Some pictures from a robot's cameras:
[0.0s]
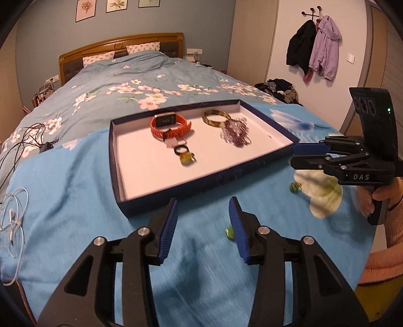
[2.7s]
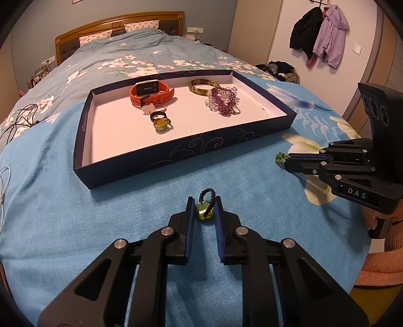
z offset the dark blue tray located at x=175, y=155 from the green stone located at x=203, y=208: 3 centimetres.
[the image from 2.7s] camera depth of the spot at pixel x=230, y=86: 31 centimetres.
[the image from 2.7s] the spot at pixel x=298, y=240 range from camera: 11 centimetres.
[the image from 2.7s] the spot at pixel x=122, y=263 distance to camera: 5 centimetres.
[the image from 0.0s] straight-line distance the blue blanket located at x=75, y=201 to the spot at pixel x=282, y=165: 31 centimetres.
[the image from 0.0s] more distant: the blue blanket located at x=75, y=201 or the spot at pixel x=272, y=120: The spot at pixel x=272, y=120.
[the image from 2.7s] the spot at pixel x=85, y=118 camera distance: 15 centimetres.
